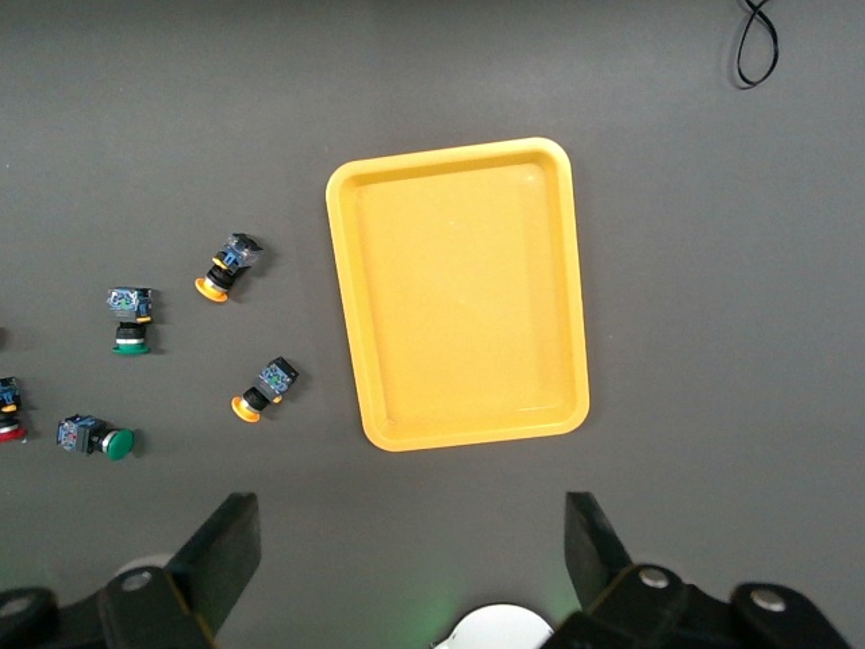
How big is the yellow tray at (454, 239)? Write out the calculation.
True span: about 33.0 cm
Edge pixels: (444, 150), (480, 441)
Span in pixels = sqrt((480 - 444)^2 + (441 - 150)^2) = 293 px
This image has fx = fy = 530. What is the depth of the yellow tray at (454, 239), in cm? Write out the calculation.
Distance from the camera = focal length * true span / span in pixels = 530 * 33.0 / 293 = 59.7 cm
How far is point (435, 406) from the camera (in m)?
0.64
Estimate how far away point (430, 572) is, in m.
0.68
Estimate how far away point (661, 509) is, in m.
0.65
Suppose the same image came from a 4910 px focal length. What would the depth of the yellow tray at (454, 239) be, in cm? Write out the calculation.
Distance from the camera = focal length * true span / span in pixels = 4910 * 33.0 / 293 = 553.0 cm
